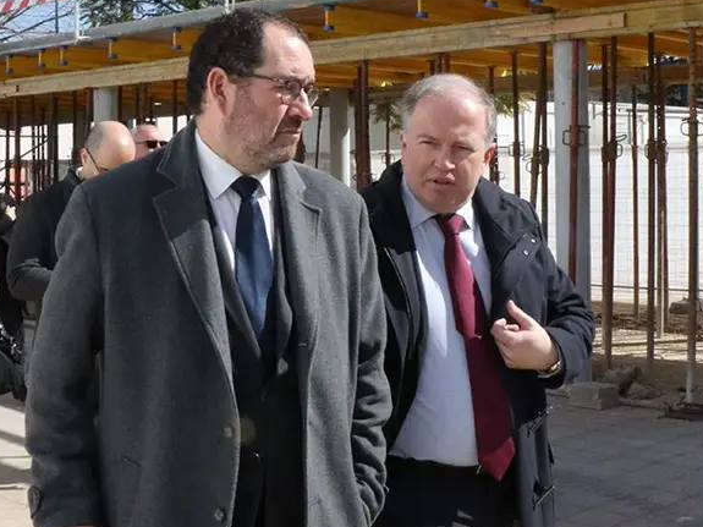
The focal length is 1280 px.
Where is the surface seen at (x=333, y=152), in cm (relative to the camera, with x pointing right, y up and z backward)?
(-19, 117, -1342)

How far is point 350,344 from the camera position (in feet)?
8.06

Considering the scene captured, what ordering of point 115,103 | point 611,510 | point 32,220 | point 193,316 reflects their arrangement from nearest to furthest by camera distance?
point 193,316 → point 32,220 → point 611,510 → point 115,103

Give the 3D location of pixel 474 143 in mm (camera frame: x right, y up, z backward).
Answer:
(280, 271, -2873)

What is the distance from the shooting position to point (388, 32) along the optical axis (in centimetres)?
1006

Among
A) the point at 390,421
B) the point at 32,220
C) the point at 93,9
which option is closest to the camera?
the point at 390,421

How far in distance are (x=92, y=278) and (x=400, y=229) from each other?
88 cm

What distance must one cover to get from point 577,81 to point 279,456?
721cm

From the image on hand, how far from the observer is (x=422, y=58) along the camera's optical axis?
10891 millimetres

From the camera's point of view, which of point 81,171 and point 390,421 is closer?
point 390,421

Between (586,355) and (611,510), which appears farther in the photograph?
(611,510)

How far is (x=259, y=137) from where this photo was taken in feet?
7.63

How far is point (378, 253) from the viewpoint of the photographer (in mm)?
2840

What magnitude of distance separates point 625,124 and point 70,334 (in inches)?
829

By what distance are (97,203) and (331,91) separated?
1117 cm

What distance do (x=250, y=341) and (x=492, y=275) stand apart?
2.89 feet

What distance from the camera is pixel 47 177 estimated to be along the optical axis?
16.3m

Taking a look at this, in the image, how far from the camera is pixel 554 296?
3092mm

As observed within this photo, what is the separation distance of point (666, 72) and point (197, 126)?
1007 centimetres

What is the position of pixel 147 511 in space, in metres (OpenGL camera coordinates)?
(-0.34, -0.42, -2.18)

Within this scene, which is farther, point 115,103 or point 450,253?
point 115,103

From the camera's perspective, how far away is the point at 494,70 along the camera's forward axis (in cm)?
1239

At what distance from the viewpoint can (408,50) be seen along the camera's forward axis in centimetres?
1005
